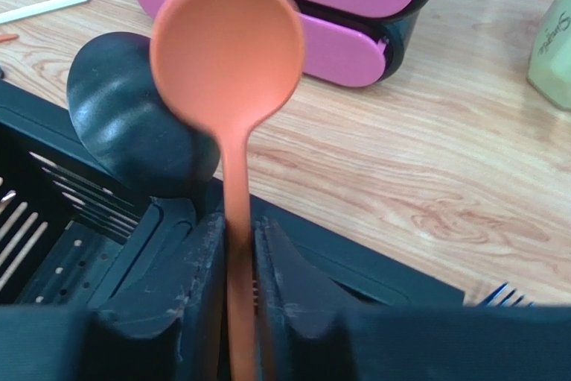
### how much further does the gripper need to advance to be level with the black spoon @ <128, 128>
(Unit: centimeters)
1.4 centimeters

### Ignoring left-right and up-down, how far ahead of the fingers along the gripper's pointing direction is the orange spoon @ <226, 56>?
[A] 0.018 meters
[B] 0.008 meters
A

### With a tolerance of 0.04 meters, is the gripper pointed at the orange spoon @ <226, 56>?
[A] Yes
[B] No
B

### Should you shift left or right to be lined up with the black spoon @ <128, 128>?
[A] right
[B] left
B

